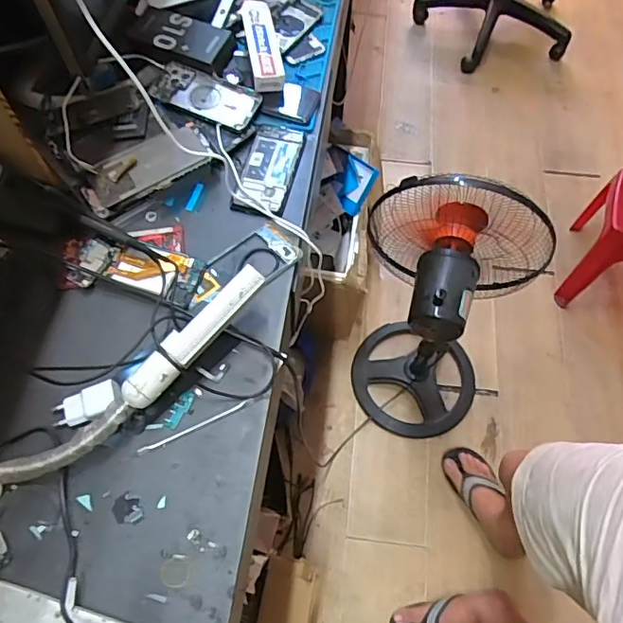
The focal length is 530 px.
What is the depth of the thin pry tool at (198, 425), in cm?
59.4
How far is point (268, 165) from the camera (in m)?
0.751
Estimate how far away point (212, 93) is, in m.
0.798
